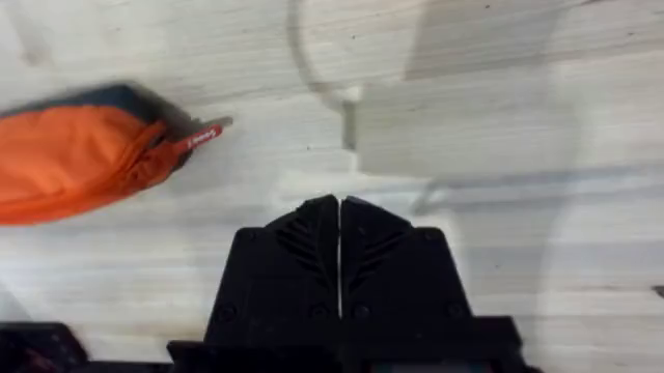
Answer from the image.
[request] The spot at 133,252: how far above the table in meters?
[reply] ~0.000 m
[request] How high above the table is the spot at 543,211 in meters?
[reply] ~0.000 m
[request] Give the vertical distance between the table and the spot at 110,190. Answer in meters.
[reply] ~0.071 m
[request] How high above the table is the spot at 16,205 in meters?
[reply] ~0.089 m
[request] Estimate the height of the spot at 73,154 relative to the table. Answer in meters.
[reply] ~0.068 m
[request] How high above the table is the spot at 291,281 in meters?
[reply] ~0.174 m
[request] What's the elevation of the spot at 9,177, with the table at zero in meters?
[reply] ~0.082 m
